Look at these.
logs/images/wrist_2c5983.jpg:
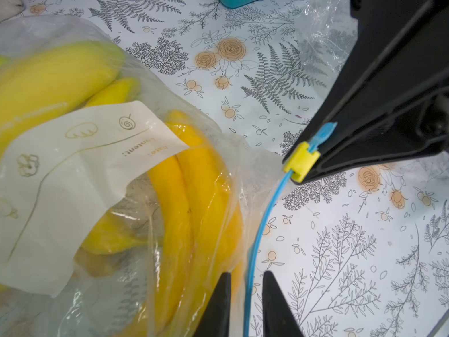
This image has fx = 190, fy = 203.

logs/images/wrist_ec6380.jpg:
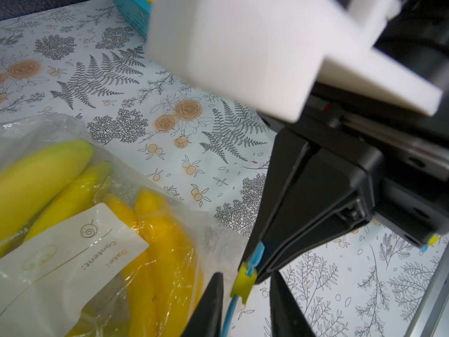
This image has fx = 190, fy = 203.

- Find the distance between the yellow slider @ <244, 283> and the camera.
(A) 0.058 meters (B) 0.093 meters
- (B) 0.093 meters
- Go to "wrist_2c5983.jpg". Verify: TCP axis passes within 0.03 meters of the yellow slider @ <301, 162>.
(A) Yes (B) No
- (B) No
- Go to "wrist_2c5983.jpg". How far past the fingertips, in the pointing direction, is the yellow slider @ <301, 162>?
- 0.012 meters
